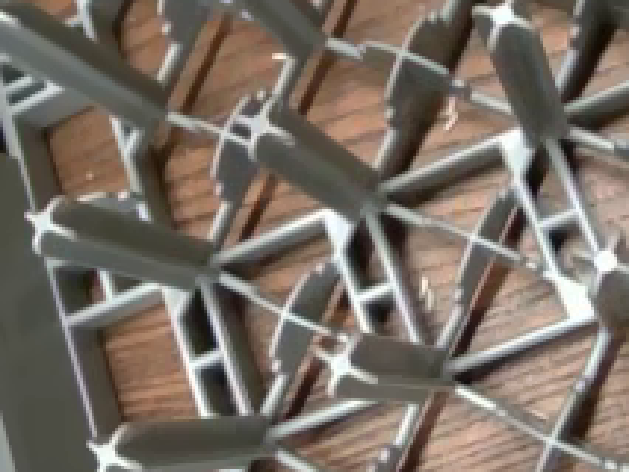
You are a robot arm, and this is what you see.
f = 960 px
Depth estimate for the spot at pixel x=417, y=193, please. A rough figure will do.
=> I'd estimate 0.27 m.
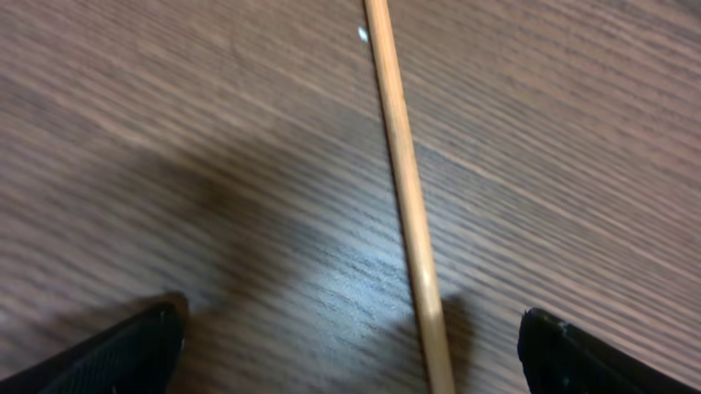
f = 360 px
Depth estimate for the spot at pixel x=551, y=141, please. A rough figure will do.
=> I'd estimate 0.14 m.
